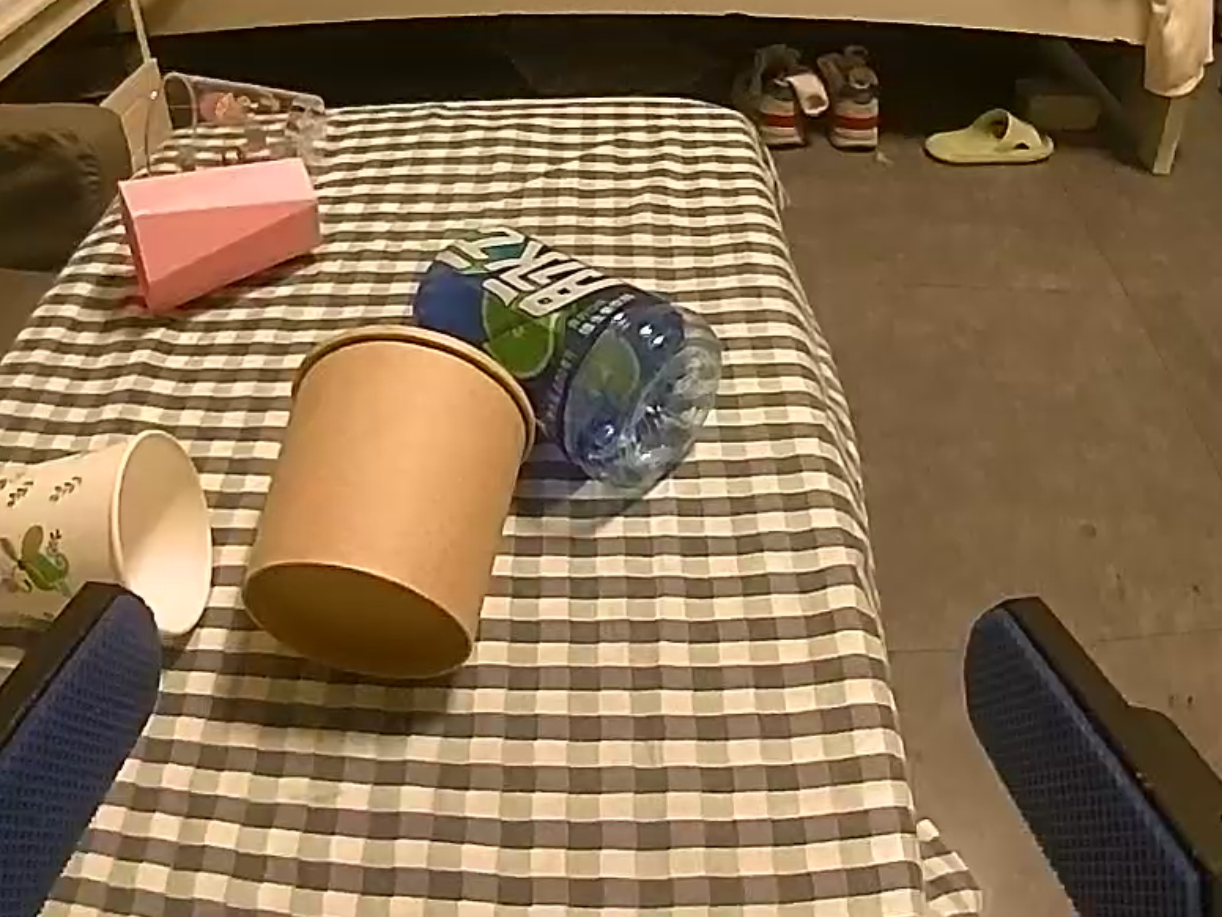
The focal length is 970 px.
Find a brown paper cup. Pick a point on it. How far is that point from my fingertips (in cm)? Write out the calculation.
Where the fingertips would meet: at (575, 583), depth ≈ 12.9 cm
Brown paper cup: at (405, 449), depth ≈ 28.6 cm
Ahead = object depth − fingertip depth = 28.6 − 12.9 = 15.7 cm
Right of the fingertips ≈ -4.9 cm
Down from the fingertips ≈ 0.3 cm
Straight-line distance = √(ahead² + right² + down²) = √(15.7² + (-4.9)² + 0.3²) = 16.4 cm
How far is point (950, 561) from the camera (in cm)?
93.9
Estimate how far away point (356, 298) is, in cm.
47.1
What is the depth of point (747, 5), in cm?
144.1
